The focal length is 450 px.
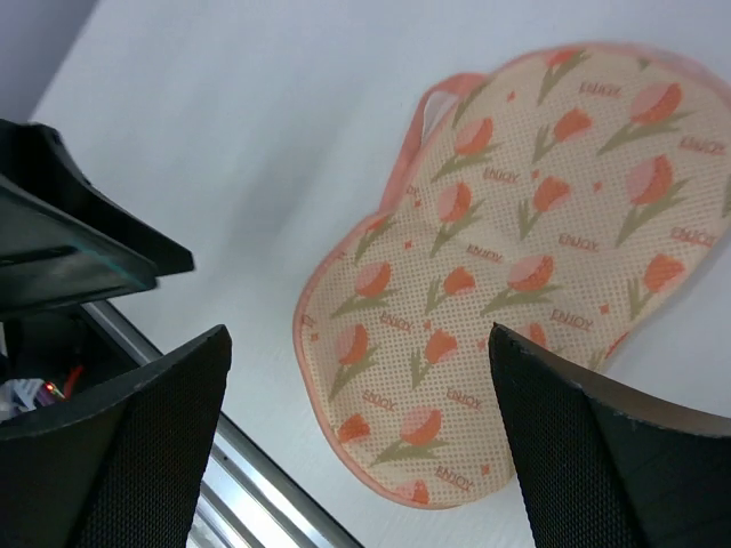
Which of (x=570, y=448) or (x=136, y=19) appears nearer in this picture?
(x=570, y=448)

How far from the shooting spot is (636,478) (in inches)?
2.75

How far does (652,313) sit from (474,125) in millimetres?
164

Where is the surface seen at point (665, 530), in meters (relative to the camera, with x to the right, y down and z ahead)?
(0.045, 0.038, 0.066)

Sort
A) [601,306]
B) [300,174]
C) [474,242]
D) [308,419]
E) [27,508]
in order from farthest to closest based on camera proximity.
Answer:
[300,174]
[308,419]
[474,242]
[601,306]
[27,508]

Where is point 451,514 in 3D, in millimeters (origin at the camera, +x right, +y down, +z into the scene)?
(58, 158, 292)

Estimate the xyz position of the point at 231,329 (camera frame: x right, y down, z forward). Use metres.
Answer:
(-0.112, 0.046, 0.379)

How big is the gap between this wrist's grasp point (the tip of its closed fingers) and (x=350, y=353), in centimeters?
15.6

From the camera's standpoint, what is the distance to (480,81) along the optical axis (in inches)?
12.23

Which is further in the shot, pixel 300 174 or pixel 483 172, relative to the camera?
pixel 300 174

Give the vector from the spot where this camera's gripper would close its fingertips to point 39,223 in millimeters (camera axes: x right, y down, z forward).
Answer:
(-133, -42, 35)

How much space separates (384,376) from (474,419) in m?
0.063

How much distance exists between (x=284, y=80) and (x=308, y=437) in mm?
310

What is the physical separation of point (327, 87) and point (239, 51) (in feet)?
0.373

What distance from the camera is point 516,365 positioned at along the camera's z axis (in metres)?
0.124

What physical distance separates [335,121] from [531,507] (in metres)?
0.332

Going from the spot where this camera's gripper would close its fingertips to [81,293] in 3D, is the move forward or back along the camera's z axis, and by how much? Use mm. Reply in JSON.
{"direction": "forward", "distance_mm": 45}

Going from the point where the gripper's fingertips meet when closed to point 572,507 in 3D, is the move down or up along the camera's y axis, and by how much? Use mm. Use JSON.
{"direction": "down", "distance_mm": 27}

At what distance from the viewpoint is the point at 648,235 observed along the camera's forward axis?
0.250 m

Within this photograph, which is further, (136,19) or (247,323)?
(136,19)

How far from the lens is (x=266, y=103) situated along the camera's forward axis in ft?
1.339

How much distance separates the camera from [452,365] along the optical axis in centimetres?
28.4

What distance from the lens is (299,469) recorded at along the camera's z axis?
336 millimetres

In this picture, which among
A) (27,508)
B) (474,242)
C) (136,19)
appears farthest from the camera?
(136,19)

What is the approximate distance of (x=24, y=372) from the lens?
384 millimetres

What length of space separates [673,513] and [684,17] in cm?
35.3

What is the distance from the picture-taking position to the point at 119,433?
0.082m
